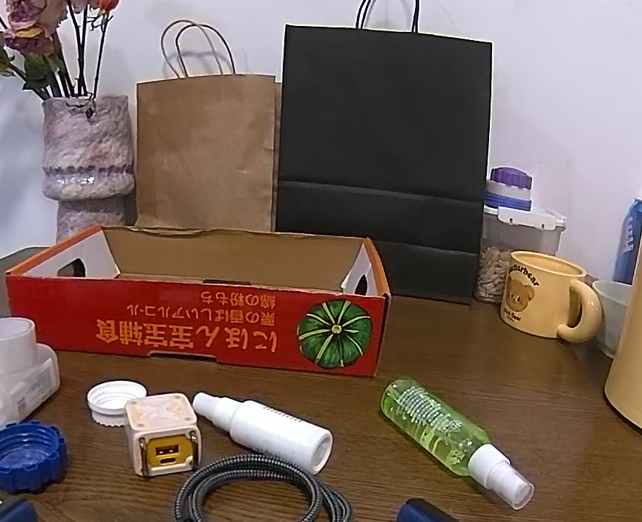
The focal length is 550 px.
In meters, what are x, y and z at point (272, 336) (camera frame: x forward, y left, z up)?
(0.439, 0.039, -0.061)

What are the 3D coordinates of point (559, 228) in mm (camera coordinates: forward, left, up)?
(659, -305, 53)

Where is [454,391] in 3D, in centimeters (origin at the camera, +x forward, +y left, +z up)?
(44.3, -11.3, -10.4)

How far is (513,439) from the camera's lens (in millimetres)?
373

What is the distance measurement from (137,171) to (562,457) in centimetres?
66.2

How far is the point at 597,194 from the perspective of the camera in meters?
0.745

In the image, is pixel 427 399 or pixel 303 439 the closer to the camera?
pixel 303 439

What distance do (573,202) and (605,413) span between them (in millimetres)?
410

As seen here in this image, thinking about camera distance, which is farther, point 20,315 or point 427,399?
point 20,315

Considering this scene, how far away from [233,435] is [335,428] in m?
0.077

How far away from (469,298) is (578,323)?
0.512 feet

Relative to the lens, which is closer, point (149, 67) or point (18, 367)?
point (18, 367)

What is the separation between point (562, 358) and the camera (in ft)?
1.764

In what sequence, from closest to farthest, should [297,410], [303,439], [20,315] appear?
[303,439]
[297,410]
[20,315]

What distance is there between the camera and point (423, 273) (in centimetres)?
68.2

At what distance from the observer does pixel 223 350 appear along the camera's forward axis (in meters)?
0.443

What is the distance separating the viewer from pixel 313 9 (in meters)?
0.732

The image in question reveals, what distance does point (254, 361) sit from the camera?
44.6 cm

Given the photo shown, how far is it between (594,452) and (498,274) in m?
0.340

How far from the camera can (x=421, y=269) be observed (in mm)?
682

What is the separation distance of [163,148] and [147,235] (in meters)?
0.162

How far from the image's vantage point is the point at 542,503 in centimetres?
30.2

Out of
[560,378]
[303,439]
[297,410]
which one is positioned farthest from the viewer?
[560,378]
